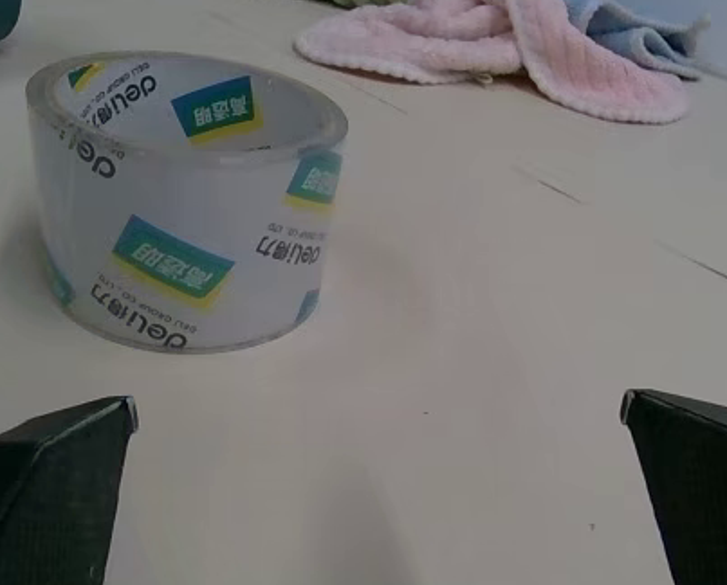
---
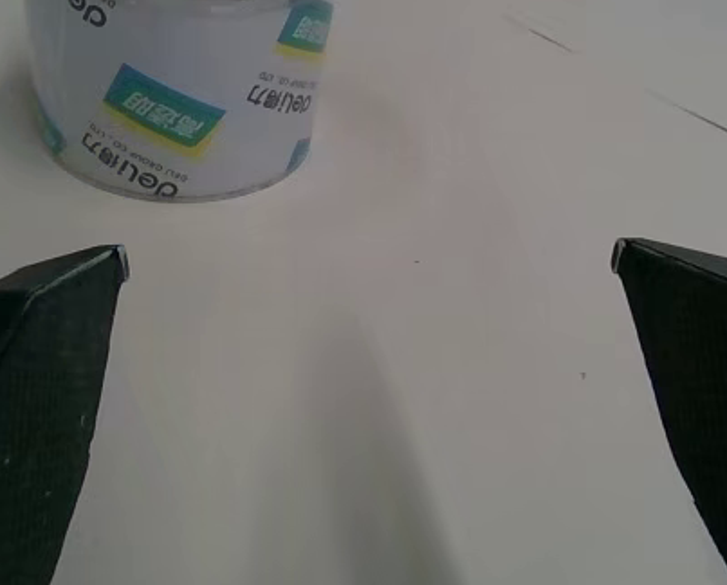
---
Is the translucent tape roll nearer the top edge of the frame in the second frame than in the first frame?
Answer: yes
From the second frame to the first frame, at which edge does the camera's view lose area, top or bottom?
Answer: bottom
